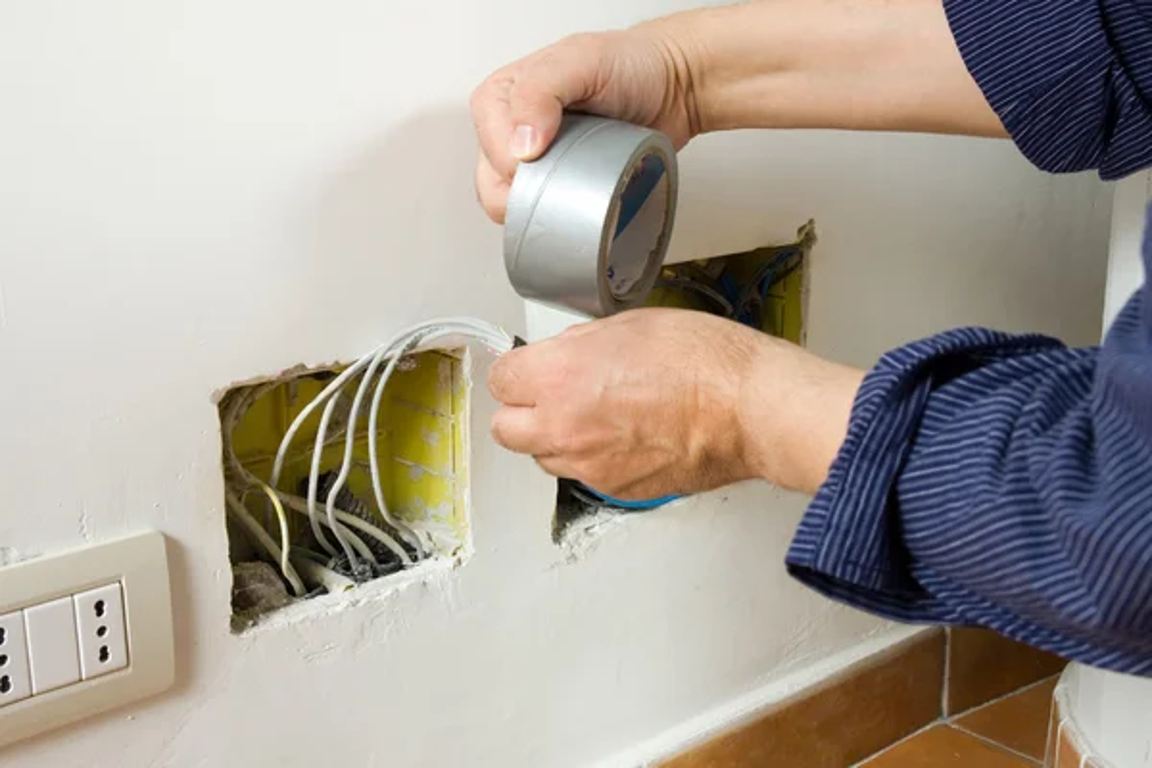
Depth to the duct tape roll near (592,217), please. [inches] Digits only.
38
